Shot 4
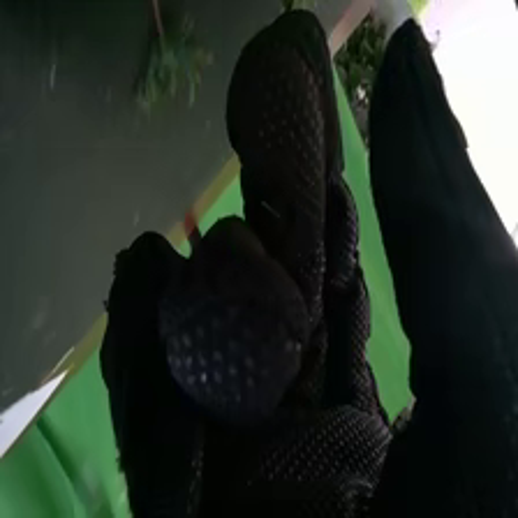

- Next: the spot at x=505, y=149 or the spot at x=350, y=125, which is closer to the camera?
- the spot at x=350, y=125
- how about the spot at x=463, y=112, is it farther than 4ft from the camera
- yep
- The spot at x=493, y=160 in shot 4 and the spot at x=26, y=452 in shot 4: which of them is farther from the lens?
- the spot at x=493, y=160 in shot 4
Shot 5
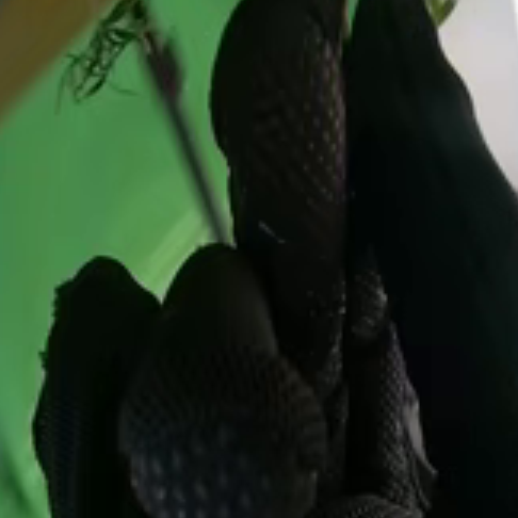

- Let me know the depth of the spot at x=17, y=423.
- 3.8ft
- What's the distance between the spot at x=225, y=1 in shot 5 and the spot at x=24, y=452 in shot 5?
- 3.5ft
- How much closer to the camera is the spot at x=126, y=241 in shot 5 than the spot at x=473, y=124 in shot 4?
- 3.6ft
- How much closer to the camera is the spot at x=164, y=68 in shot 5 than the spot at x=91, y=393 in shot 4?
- 2.6ft
